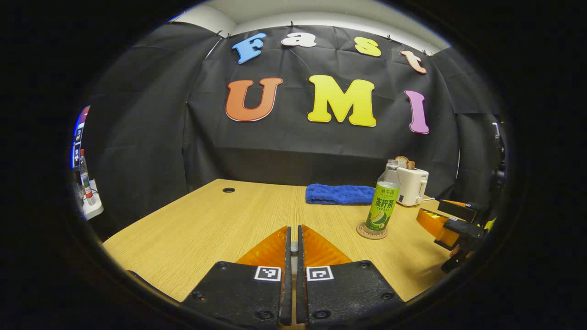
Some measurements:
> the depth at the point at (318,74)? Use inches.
23.9 inches
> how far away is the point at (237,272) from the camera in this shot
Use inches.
2.3 inches
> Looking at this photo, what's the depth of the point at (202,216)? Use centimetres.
32.6 centimetres
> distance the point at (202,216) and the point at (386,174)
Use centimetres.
46.9 centimetres
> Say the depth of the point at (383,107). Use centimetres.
58.7 centimetres
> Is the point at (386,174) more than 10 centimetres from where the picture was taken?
yes
